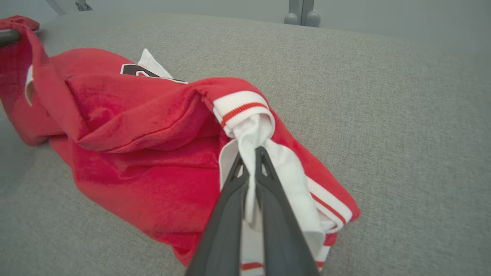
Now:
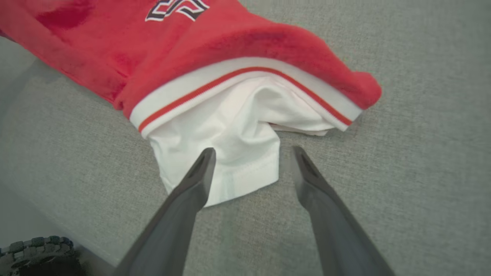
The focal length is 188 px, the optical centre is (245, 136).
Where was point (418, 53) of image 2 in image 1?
[405, 217]
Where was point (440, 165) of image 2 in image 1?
out of view
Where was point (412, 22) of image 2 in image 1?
[400, 171]
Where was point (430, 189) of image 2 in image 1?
out of view
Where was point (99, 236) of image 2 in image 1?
out of view
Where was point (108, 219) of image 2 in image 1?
out of view
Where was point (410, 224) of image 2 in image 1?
out of view
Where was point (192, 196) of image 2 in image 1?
on the gripper
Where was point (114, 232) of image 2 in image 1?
out of view
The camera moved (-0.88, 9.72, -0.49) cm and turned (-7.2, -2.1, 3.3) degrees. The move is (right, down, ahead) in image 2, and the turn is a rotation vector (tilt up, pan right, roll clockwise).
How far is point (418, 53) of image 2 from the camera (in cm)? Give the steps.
In image 1: (405, 217)
Lens distortion: too large to triangulate
Depth ≈ 13.6 cm
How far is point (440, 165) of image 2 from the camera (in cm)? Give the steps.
In image 1: out of view, so can't triangulate
Depth ≈ 10.5 cm
